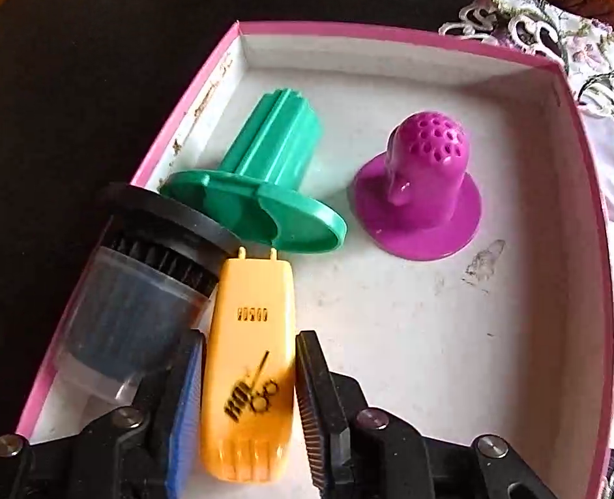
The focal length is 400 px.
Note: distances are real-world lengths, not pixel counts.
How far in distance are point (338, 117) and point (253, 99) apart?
50mm

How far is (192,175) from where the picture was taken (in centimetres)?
14.0

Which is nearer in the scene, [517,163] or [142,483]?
[142,483]

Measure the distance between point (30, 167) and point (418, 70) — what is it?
9.58 inches

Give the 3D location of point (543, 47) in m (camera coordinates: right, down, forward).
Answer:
(0.165, -0.130, 0.210)

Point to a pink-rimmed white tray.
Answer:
[592, 198]

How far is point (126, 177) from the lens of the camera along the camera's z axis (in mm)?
196

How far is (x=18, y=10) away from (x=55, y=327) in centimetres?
50.4

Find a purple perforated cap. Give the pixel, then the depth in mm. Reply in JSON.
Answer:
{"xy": [423, 185], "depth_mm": 139}

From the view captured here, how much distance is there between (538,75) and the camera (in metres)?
0.17

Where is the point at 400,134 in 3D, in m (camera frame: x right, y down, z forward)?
(0.034, -0.041, 0.138)

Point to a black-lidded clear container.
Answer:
(146, 289)

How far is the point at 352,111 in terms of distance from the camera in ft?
0.64

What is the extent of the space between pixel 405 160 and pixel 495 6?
0.19 metres

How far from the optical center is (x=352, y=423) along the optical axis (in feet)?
0.27

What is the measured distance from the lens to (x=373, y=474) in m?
0.07

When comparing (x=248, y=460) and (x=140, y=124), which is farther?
(x=140, y=124)

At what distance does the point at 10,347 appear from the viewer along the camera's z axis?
6.03 inches

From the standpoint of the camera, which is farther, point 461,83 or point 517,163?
point 461,83

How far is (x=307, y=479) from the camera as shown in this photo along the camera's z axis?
12.1 centimetres
